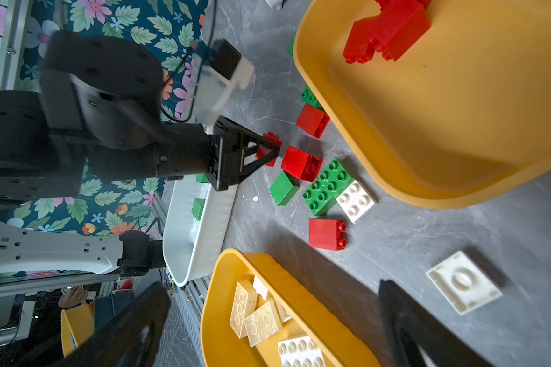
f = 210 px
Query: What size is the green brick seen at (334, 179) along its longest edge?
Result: 62 mm
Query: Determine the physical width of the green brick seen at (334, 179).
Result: 32 mm
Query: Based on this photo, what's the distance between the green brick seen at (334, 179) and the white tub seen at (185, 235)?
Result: 404 mm
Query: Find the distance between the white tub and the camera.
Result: 509 mm
